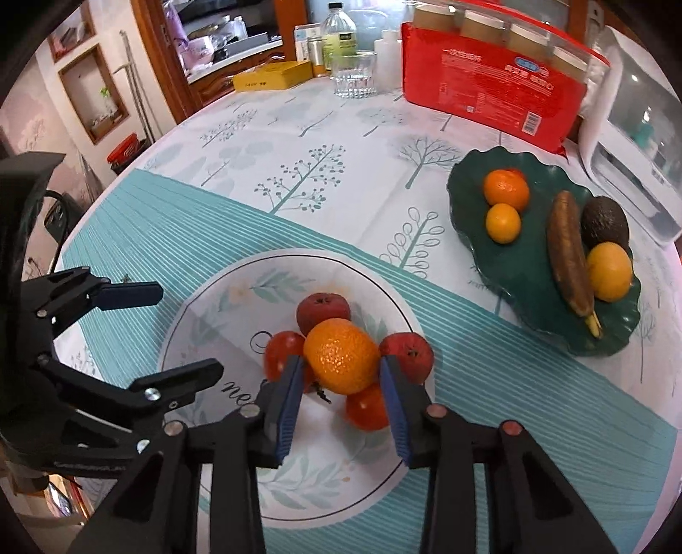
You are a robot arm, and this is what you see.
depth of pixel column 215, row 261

approximately 8.2 in

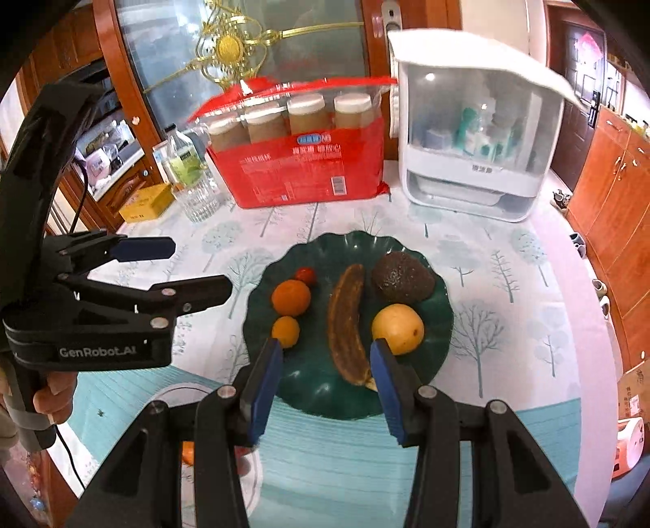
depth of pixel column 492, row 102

approximately 8.6 in

